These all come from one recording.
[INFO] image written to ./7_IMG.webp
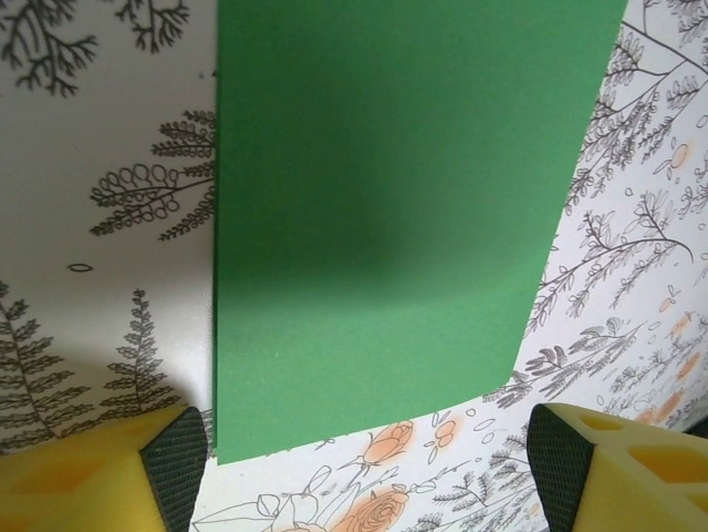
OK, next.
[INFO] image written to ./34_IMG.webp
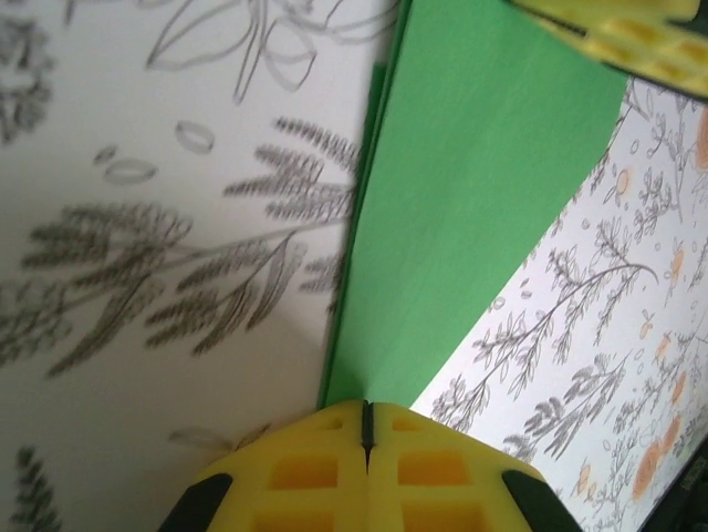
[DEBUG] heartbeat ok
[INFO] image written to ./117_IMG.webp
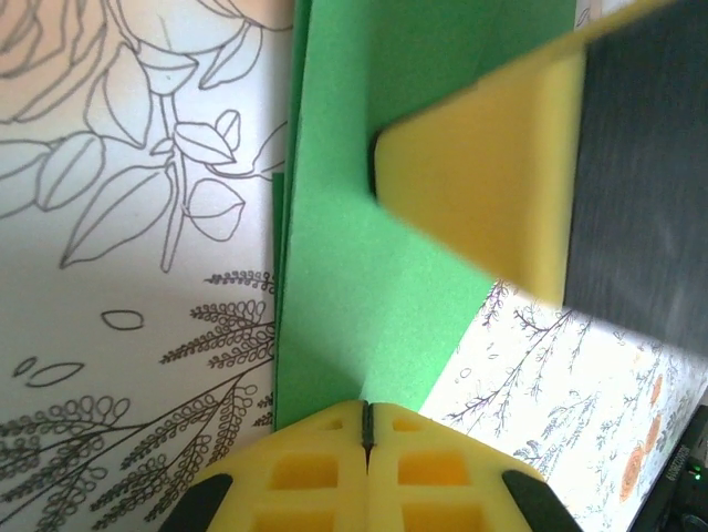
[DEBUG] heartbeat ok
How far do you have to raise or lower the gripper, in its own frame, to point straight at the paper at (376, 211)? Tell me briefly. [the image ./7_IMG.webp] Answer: About 41 millimeters up.
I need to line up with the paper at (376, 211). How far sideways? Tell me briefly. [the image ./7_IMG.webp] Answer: Estimate: 2 millimeters to the right.
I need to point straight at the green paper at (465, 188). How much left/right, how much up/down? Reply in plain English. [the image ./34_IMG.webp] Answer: 23 millimeters to the right and 44 millimeters up in the gripper's own frame.
